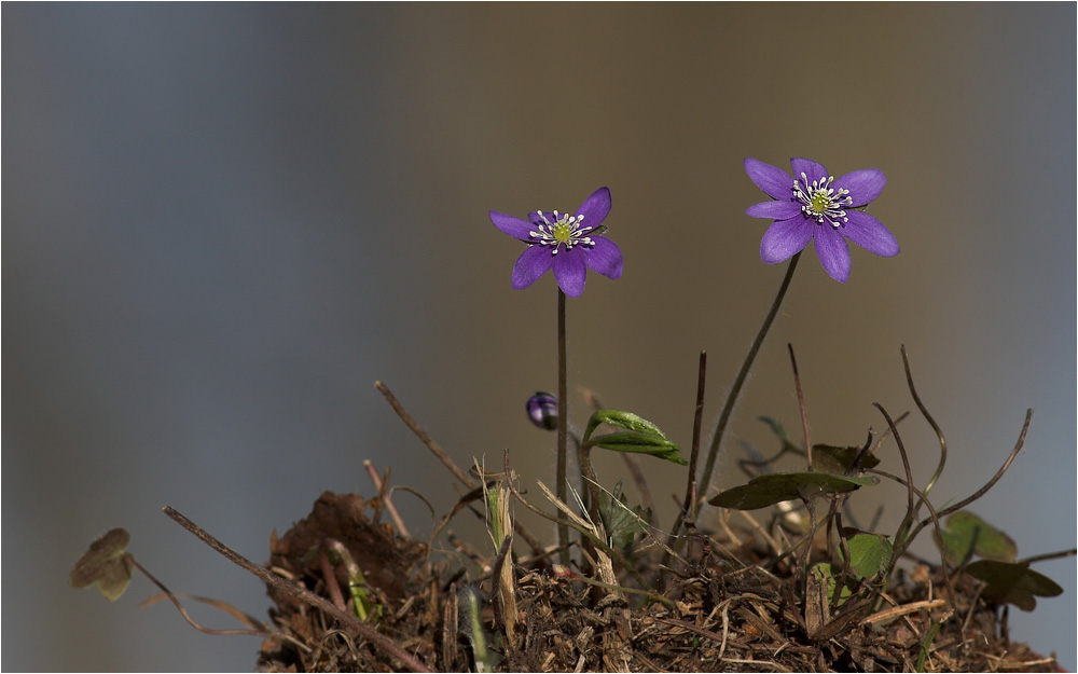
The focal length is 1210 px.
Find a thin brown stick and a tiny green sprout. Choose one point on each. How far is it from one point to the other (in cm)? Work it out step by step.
Thin brown stick: at (691, 478), depth ≈ 24.2 cm
Tiny green sprout: at (631, 436), depth ≈ 22.5 cm
Offset in the image plane ≈ 1.7 cm
Depth offset = 24.2 - 22.5 = 1.7 cm
Total distance = √(offset in the image plane² + depth offset²) = √(1.7² + 1.7²) = 2.4 cm
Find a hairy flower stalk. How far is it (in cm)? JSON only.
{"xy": [571, 275], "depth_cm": 22.4}
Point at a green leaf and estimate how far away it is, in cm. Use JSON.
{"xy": [785, 490], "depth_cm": 22.3}
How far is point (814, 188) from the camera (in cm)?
23.1
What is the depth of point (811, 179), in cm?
23.4
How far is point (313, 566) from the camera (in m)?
0.273
